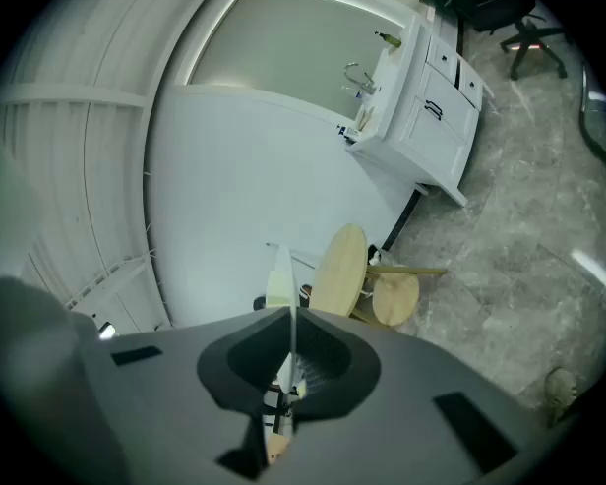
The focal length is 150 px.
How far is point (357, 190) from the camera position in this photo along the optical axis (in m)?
1.114

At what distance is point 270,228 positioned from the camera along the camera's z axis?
131.3cm

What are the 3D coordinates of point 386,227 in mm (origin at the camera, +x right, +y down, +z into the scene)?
(754, -129, 1246)

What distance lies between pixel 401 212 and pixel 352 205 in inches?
18.77

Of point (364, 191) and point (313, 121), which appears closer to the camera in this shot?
point (313, 121)

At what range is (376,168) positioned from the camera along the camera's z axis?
102.4 cm

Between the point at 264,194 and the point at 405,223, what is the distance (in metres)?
1.299

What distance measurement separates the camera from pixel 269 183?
112.6 centimetres

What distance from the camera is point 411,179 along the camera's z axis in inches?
38.20

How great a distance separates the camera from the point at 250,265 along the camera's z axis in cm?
151.9

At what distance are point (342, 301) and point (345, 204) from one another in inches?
34.02

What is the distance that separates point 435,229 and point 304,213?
1.033 metres

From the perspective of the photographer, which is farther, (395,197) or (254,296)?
(254,296)

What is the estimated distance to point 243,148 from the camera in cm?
99.9

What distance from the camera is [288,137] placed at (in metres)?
0.956

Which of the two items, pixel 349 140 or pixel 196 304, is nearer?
pixel 349 140

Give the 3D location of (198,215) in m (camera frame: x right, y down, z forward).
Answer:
(-1.054, -0.261, 1.288)

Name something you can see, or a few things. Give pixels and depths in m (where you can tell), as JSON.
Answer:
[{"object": "table", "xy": [338, 272], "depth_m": 0.672}, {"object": "plate", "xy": [281, 282]}]
